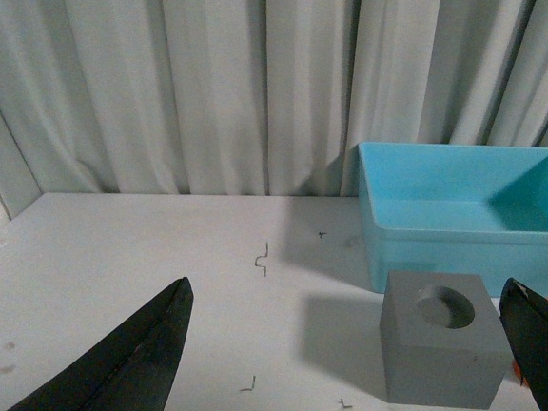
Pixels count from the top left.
- Operator check: the box at x=447, y=354 left or right of TCP?
= right
- how far forward must the claw go to be level with the box at x=447, y=354
(Unit: centimeters) Digits only.
= 12
- For pointing straight at the box at x=447, y=354, is the needed shift up or down in the camera frame?
= down
